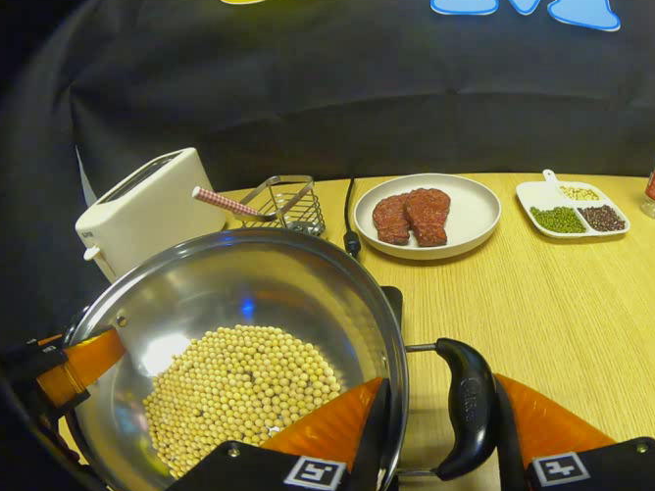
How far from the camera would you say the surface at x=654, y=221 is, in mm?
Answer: 292
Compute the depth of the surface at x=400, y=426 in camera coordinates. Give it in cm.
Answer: 10.3
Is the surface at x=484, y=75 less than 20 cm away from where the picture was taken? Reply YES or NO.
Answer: NO.
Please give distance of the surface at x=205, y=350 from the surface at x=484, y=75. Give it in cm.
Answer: 57.7
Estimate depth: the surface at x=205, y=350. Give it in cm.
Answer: 24.5
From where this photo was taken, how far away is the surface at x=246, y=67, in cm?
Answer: 50.7
